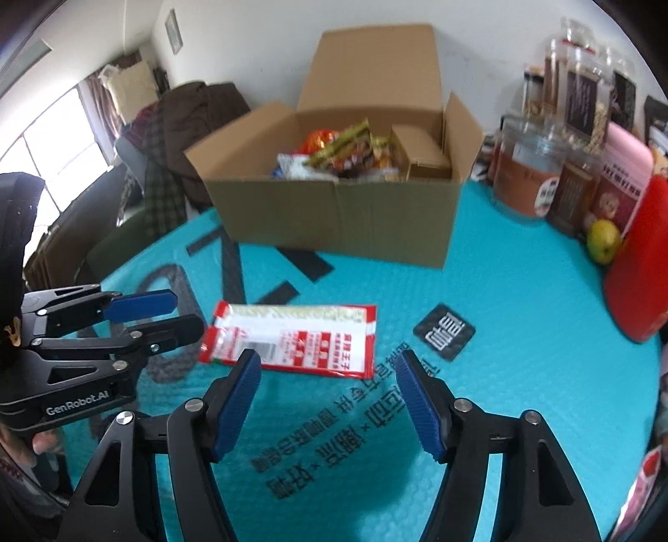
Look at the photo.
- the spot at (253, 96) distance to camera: 84.6 cm
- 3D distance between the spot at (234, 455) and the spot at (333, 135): 35.5 cm
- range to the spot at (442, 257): 20.2 cm
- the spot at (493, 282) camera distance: 19.5 cm
